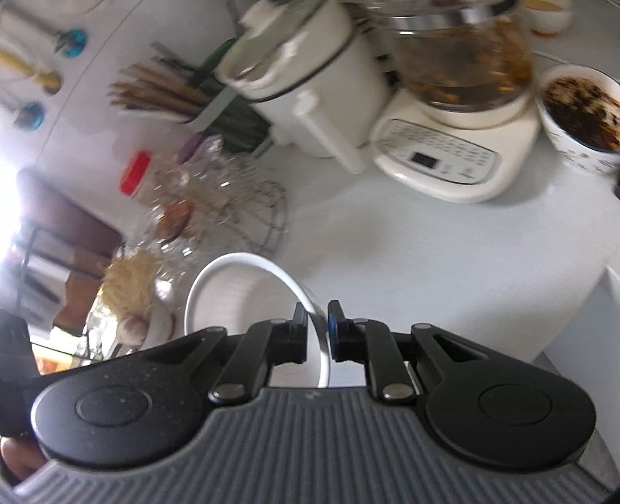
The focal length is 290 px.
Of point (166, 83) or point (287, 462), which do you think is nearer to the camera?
point (287, 462)

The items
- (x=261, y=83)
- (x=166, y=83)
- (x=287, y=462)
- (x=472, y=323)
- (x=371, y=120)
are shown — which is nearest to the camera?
(x=287, y=462)

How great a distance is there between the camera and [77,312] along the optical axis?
50.7 cm

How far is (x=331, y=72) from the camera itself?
10.24 inches

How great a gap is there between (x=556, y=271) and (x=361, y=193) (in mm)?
232

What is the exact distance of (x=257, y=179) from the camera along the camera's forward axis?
1.168 feet

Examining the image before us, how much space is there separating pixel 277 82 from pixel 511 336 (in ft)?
1.071

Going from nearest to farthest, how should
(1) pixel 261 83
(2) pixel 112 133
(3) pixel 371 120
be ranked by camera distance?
(1) pixel 261 83 → (3) pixel 371 120 → (2) pixel 112 133

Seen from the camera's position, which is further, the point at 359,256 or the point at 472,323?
the point at 359,256

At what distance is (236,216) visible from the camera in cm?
35.5

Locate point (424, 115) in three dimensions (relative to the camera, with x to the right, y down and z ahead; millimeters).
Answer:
(122, -138, 281)

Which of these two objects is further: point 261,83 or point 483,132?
point 261,83

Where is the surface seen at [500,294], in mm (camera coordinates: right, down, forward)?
(163, 48, 209)

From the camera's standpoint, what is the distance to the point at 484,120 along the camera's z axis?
0.223 meters

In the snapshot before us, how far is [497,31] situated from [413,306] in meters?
0.256

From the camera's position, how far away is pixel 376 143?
30.4cm

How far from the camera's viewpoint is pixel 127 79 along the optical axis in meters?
0.325

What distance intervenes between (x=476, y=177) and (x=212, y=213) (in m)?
0.286

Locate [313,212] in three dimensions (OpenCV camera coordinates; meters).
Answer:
(-0.002, -0.034, 0.364)

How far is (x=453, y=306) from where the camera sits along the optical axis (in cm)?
23.1

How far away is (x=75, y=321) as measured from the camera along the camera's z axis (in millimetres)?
518

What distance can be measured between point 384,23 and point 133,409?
0.952ft

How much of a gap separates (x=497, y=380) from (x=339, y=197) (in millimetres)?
309
